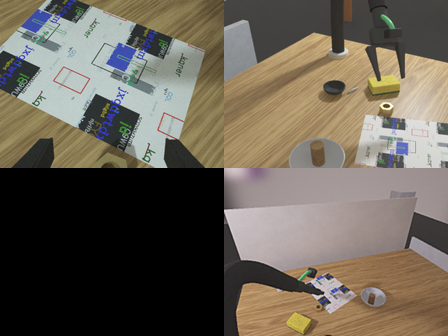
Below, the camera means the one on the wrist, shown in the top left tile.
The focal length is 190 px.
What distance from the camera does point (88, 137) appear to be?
0.243 meters

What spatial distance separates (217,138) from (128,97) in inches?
5.13

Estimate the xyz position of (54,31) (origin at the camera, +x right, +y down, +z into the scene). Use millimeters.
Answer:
(-97, -89, 321)

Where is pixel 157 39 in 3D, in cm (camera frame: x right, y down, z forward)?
(7.8, -7.5, 32.7)

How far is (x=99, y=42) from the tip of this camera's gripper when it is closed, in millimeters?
227

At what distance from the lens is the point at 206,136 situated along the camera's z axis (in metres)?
0.254

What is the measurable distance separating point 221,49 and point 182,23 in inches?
3.26

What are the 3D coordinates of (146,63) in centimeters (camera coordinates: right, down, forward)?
(5.4, -3.3, 30.3)

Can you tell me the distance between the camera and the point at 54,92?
0.269 meters

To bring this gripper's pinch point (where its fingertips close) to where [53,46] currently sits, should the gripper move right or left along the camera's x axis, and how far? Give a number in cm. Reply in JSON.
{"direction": "left", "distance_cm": 9.3}

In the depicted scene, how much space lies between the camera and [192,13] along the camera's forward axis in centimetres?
36.4

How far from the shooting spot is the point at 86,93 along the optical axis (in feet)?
0.890

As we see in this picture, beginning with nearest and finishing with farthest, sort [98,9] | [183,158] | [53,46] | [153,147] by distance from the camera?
[183,158] → [153,147] → [53,46] → [98,9]

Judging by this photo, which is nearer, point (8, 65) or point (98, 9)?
point (8, 65)

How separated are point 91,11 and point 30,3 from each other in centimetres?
11.3

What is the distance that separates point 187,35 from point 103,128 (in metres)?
0.222

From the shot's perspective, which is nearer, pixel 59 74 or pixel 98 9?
pixel 59 74

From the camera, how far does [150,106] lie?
0.269 m

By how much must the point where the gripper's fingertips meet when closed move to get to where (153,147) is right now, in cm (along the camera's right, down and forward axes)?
(5.4, 4.1, 12.3)

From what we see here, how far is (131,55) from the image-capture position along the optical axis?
308 millimetres

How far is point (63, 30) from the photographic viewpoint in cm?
32.4

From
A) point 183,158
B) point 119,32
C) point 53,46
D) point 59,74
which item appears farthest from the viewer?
point 119,32

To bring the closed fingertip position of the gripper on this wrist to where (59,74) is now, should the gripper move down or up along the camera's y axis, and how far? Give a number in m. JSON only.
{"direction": "up", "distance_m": 0.055}

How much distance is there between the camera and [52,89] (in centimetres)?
27.1

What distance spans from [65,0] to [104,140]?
0.879 feet

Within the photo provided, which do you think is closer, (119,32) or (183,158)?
(183,158)

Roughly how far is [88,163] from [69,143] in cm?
3.3
